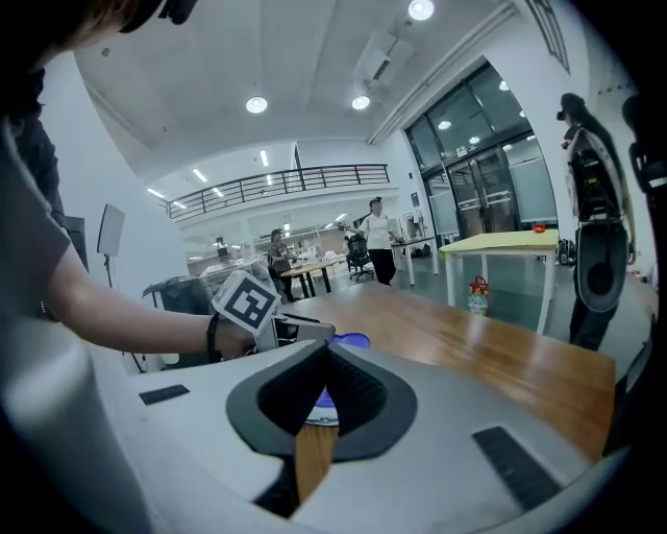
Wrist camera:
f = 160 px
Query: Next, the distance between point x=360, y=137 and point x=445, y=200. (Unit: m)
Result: Around 3.50 metres, point to point.
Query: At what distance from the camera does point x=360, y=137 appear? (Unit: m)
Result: Somewhere near 4.48 metres.
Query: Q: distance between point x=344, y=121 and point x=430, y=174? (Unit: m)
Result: My estimate is 3.17 metres.
